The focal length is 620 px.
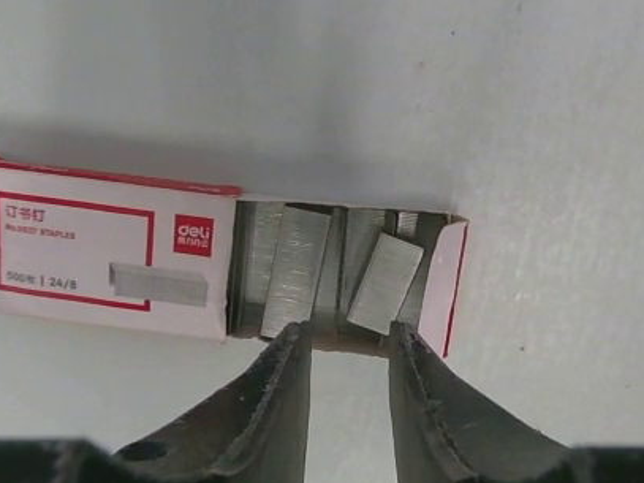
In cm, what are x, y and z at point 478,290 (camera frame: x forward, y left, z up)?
(16.4, -4.2, -1.3)

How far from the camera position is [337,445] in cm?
17.9

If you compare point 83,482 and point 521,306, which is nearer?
point 83,482

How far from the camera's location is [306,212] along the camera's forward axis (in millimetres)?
155

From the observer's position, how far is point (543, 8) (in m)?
0.149

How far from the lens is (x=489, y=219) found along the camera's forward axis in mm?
160

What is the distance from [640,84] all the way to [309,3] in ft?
0.275

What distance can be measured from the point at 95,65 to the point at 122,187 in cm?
3.2

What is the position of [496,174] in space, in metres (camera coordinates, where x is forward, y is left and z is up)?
(0.158, -0.045, 0.017)

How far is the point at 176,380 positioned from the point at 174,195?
0.183 ft

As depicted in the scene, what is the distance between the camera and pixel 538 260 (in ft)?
0.529

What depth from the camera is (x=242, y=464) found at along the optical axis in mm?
69

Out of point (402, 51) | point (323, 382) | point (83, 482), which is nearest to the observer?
point (83, 482)

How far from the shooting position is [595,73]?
151 millimetres

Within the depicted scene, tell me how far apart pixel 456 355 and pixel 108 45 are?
0.122 meters

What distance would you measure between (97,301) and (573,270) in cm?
12.5

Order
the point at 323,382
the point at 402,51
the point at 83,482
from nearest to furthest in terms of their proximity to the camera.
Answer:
the point at 83,482 < the point at 402,51 < the point at 323,382

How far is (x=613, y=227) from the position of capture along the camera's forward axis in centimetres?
15.8

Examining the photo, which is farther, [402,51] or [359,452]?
[359,452]

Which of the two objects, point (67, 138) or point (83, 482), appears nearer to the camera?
point (83, 482)

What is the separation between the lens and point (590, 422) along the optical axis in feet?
0.557

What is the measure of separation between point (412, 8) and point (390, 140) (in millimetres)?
32

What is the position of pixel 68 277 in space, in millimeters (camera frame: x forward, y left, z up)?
(161, 65, -9)
